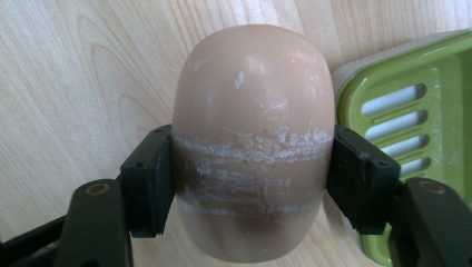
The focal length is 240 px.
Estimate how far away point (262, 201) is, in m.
0.079
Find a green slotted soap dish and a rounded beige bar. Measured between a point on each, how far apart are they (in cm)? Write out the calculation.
Green slotted soap dish: at (422, 117), depth ≈ 15.5 cm
Rounded beige bar: at (251, 138), depth ≈ 7.3 cm
Gap across the image ≈ 11.7 cm
Depth gap = 15.5 - 7.3 = 8.2 cm
Distance = √(gap across the image² + depth gap²) = √(11.7² + 8.2²) = 14.3 cm
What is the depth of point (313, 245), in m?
0.188
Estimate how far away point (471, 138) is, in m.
0.148
